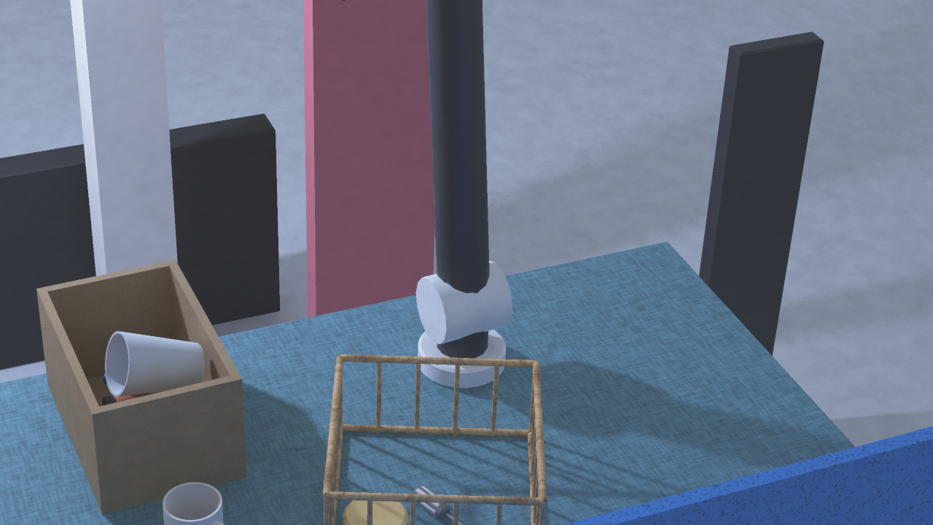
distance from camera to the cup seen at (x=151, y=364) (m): 2.40
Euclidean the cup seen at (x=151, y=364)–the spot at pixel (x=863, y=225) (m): 2.67
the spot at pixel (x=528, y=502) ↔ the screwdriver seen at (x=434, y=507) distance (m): 0.20
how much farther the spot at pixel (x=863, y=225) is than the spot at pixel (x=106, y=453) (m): 2.29
